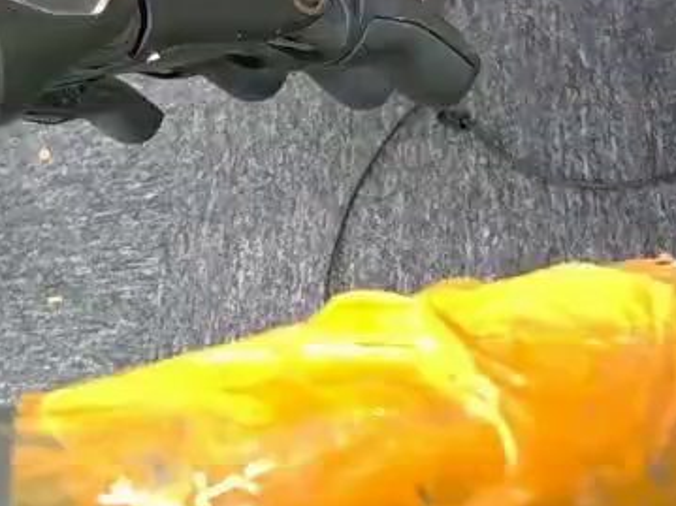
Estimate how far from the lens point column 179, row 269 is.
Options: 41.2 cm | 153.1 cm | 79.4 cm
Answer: 79.4 cm
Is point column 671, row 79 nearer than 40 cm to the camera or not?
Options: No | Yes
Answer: No
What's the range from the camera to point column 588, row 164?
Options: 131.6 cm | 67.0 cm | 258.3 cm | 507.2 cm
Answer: 67.0 cm
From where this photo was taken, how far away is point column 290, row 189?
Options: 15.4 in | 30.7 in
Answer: 30.7 in
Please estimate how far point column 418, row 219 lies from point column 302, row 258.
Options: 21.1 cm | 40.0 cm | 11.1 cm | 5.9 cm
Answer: 11.1 cm
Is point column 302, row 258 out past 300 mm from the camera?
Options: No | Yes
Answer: Yes
